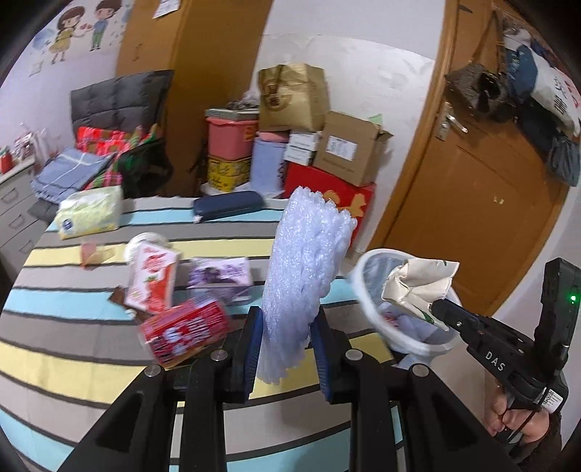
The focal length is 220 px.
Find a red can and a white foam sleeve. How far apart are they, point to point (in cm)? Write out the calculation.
Red can: at (185, 332), depth ≈ 16.9 cm
White foam sleeve: at (305, 265), depth ≈ 10.4 cm
Gap in the image plane ≈ 11.4 cm
Depth gap = 16.9 - 10.4 = 6.5 cm
Distance = sqrt(gap in the image plane^2 + depth gap^2) = sqrt(11.4^2 + 6.5^2) = 13.1 cm
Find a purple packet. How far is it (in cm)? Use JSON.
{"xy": [222, 274], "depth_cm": 24.2}
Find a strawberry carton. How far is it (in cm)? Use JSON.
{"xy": [153, 280], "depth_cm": 19.9}
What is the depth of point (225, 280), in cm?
23.6
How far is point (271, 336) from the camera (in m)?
0.108
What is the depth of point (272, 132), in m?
0.901
